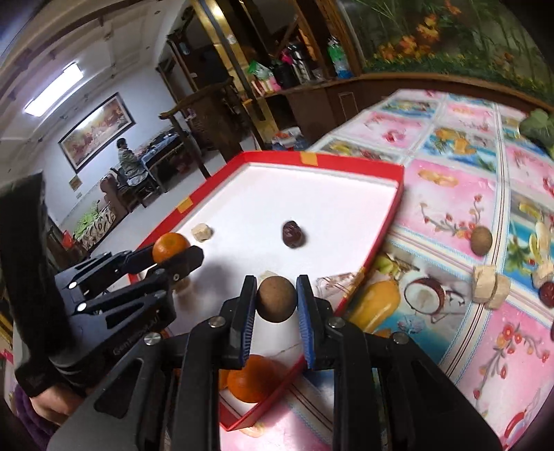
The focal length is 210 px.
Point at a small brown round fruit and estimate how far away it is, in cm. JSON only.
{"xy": [277, 298], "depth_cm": 10.2}
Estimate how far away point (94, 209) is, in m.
3.408
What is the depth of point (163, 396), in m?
0.043
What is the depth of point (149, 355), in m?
0.052
